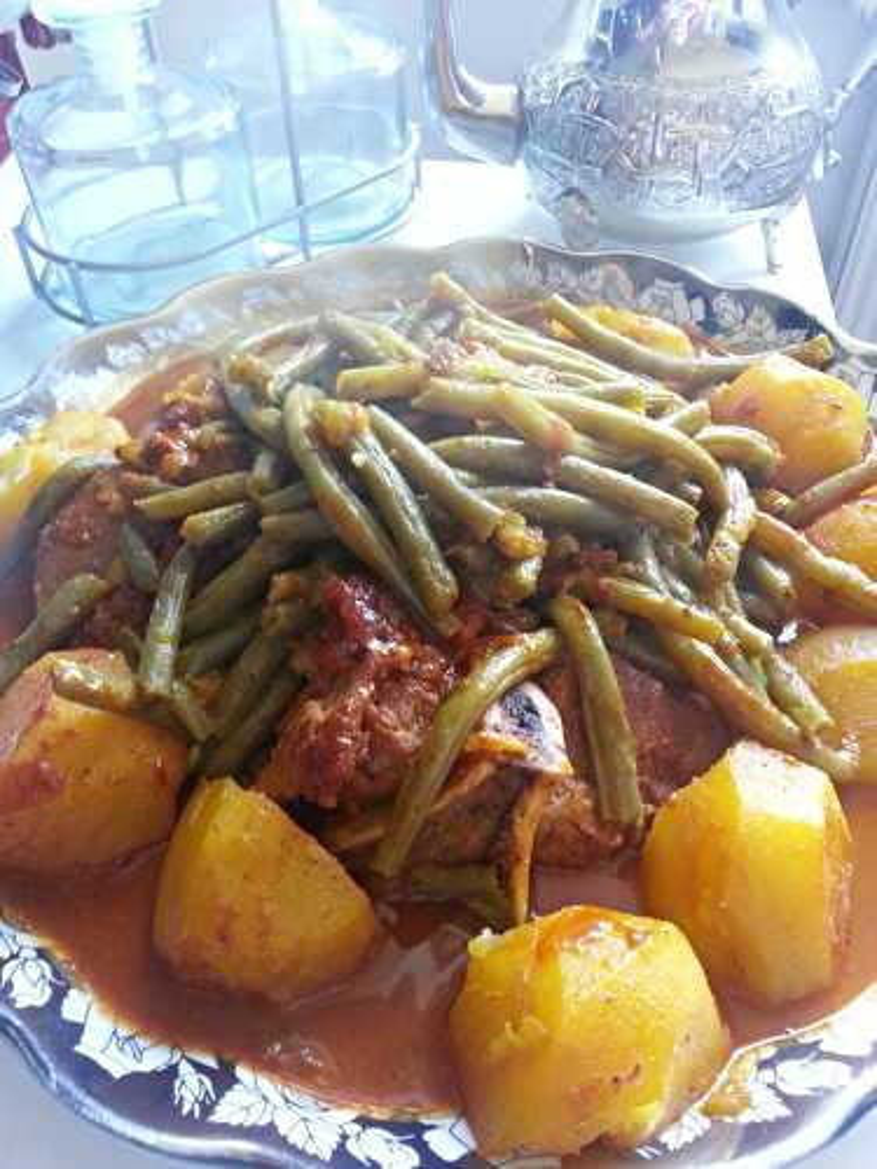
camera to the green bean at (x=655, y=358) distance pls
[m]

From the viewpoint of this photo, the green bean at (x=655, y=358) is 0.549 meters away.

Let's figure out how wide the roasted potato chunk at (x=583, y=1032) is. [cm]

Measured across, the roasted potato chunk at (x=583, y=1032) comes to 5.5 centimeters.

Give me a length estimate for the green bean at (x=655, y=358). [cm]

Based on the photo, the length of the green bean at (x=655, y=358) is estimated at 9.1 centimeters.

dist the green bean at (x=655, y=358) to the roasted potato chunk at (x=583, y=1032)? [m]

The distance of the green bean at (x=655, y=358) from the roasted potato chunk at (x=583, y=1032) is about 0.242 meters.

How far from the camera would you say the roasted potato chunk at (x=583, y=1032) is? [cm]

Along the camera's viewing axis, the roasted potato chunk at (x=583, y=1032) is 38.5 centimeters out.

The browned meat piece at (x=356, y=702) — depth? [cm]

Measured from the camera, the browned meat piece at (x=356, y=702) is 43.2 centimeters away.

